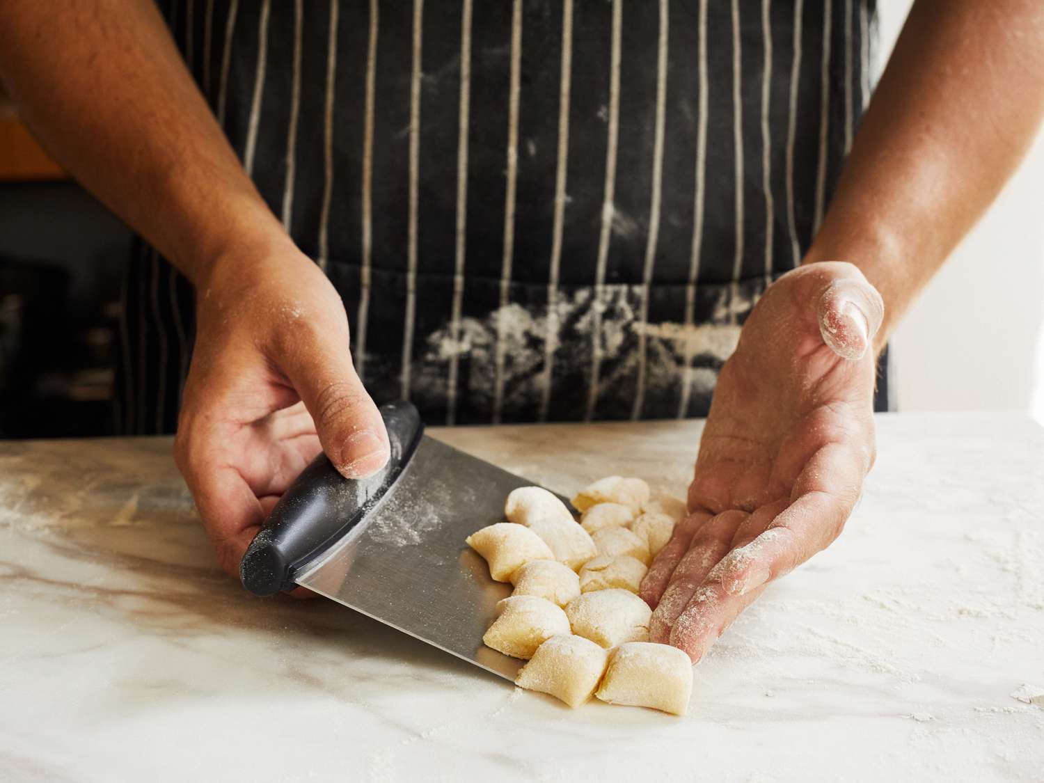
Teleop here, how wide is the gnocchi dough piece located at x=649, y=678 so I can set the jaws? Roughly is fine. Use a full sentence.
A gripper closing on the gnocchi dough piece located at x=649, y=678 needs an opening of about 0.03 meters.

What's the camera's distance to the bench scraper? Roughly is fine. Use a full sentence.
The estimated depth of the bench scraper from the camera is 0.65 meters.

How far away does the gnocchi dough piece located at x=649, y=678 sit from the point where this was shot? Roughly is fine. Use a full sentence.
The gnocchi dough piece located at x=649, y=678 is at a depth of 0.58 meters.

